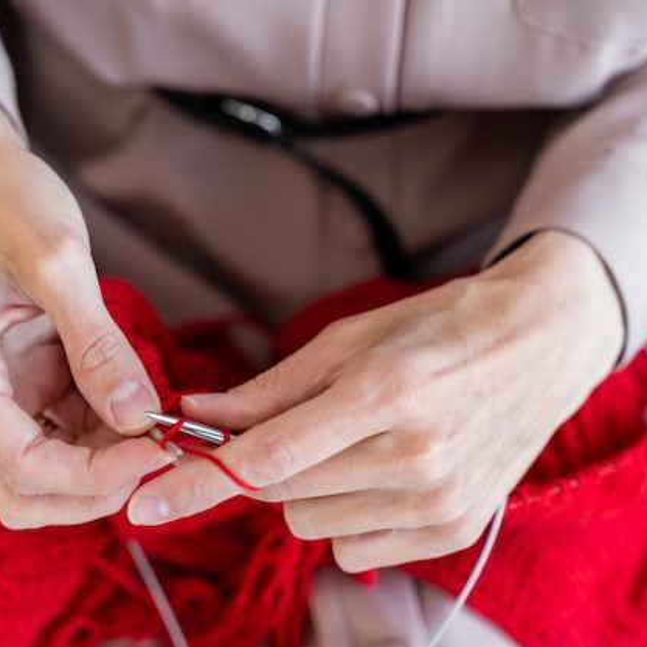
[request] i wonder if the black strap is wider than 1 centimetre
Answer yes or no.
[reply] yes
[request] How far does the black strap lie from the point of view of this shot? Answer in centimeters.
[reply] 65.0
